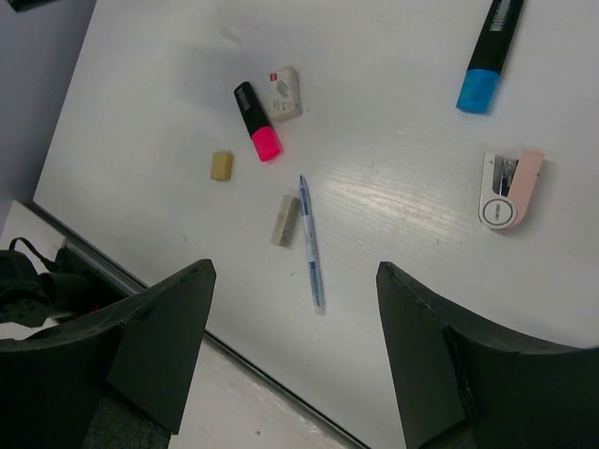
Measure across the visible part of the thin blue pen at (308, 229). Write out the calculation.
Actual span: about 14.6 cm
Edge pixels: (301, 175), (321, 315)
Span in the image = sqrt((321 - 301)^2 + (315 - 175)^2) = 141 px
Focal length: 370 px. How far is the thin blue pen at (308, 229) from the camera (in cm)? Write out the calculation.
Depth = focal length * actual span / span in the image = 370 * 14.6 / 141 = 38.3 cm
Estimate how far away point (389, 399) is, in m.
0.326
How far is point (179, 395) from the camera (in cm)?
11.2
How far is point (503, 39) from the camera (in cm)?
30.3
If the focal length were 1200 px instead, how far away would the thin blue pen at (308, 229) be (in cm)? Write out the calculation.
Depth = focal length * actual span / span in the image = 1200 * 14.6 / 141 = 124.3 cm
